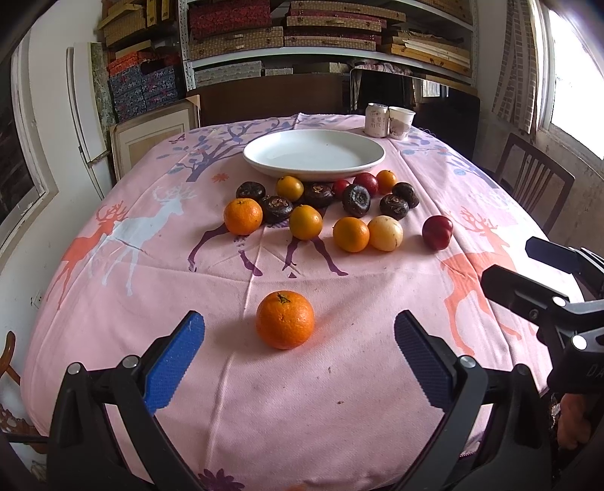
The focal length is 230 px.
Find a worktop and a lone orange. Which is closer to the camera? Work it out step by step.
Worktop: at (264, 408), depth ≈ 13.2 cm
Lone orange: at (284, 319), depth ≈ 15.6 cm
Depths: 13.2 < 15.6
Answer: worktop
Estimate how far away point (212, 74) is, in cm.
100.2
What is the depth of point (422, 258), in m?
0.235
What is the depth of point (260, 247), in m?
0.260
